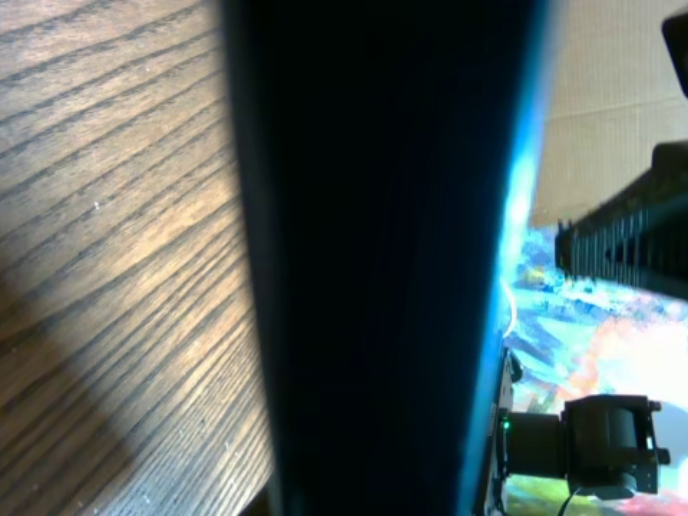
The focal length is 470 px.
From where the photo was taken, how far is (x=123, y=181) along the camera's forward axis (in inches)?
5.62

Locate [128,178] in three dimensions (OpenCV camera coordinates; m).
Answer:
(-0.065, -0.024, 0.144)

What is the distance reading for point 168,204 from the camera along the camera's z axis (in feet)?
0.514

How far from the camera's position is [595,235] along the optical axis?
182mm

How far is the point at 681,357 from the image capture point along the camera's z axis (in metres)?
0.972

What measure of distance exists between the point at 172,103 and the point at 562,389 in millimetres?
1238

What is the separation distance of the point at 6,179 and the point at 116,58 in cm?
5.2

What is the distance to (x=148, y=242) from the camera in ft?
0.488

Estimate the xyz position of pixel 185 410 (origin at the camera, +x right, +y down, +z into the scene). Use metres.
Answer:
(-0.052, 0.051, 0.157)

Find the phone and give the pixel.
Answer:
(380, 258)

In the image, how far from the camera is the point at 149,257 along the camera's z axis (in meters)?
0.149

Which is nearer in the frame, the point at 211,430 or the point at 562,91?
the point at 211,430

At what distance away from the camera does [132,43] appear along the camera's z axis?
5.85 inches

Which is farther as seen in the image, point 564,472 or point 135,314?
point 564,472

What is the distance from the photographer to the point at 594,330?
103.0 cm

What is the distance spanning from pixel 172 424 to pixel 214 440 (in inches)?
0.82

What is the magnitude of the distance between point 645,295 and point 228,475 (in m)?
1.016

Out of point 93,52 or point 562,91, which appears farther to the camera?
point 562,91
